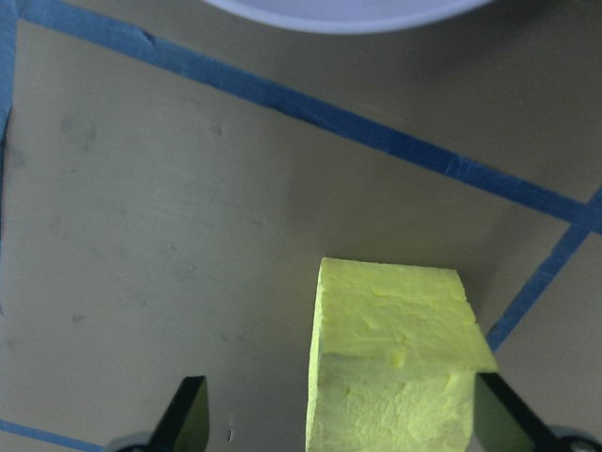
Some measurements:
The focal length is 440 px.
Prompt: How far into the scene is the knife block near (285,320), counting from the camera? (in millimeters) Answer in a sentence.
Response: I'd need a view that shows the knife block, and this one doesn't.

